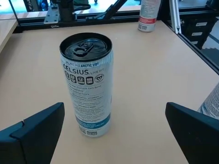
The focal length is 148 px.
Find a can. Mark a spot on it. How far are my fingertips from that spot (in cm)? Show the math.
Where the fingertips would meet: at (115, 109), depth ≈ 11.0 cm
Can: at (87, 86), depth ≈ 15.2 cm
Forward = object depth - fingertip depth = 15.2 - 11.0 = 4.2 cm
Right of the fingertips ≈ -2.5 cm
Down from the fingertips ≈ -1.6 cm
Distance = √(forward² + right² + down²) = √(4.2² + (-2.5)² + (-1.6)²) = 5.1 cm
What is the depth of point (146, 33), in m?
0.506
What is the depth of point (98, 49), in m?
0.145
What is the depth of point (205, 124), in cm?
7.1
